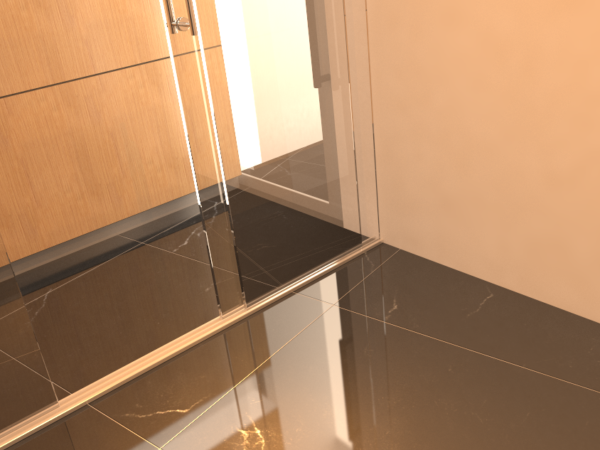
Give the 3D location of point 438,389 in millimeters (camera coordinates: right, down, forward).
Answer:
(490, 579, 2227)

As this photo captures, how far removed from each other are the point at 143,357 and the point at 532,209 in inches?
65.7

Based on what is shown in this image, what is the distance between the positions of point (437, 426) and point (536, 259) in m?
0.90

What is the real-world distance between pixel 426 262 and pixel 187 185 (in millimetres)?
1606

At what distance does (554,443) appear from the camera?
1954 mm

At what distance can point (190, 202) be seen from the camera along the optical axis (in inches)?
157

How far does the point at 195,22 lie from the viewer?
2.20m

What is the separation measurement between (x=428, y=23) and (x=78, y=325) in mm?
2011

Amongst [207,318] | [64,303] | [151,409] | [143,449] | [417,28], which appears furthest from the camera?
[64,303]

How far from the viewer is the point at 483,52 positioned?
7.98 feet

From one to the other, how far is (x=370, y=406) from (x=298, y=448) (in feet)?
0.99

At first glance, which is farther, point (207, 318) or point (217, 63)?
point (207, 318)

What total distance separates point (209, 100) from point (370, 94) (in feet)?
2.87

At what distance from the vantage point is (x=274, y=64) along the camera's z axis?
2526 mm

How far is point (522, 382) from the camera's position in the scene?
2.21 m

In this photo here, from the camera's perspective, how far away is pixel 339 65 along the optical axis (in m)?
2.76

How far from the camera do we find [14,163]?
3.17 m

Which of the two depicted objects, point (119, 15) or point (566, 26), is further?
point (119, 15)

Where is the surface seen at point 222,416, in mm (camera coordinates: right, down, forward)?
(-272, 674, 2216)

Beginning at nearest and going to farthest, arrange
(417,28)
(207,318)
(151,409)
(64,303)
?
(151,409), (417,28), (207,318), (64,303)

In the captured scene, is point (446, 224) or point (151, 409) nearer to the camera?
point (151, 409)

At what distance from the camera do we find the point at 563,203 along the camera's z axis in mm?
2404

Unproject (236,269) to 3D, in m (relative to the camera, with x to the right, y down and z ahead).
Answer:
(-0.27, 0.19, 2.72)
